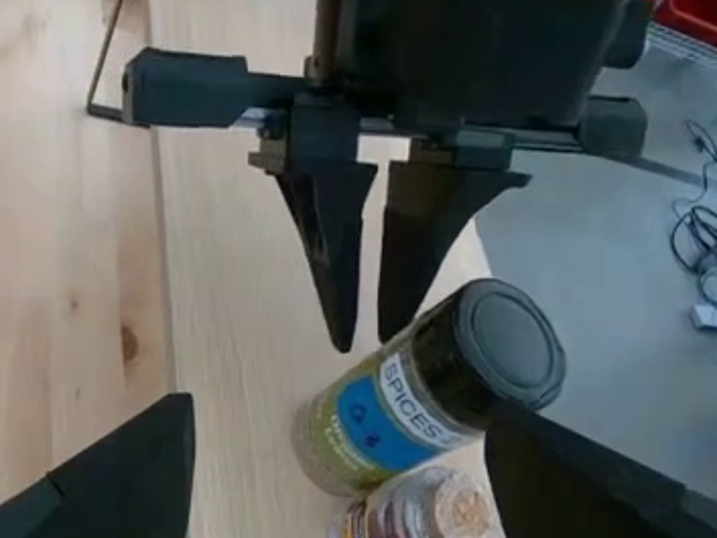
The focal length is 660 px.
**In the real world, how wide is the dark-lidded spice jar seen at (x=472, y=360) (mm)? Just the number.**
41

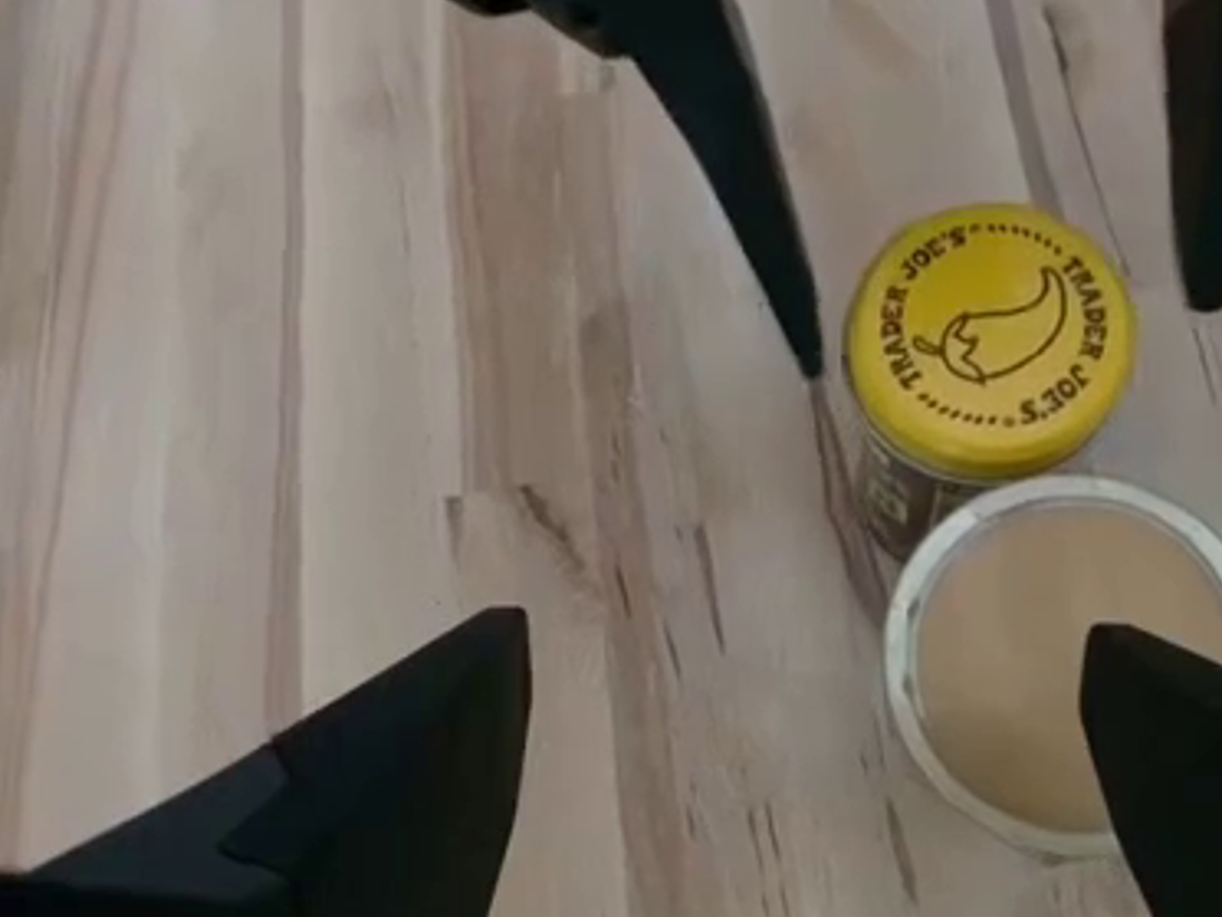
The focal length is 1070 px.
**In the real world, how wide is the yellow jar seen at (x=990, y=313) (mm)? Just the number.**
49

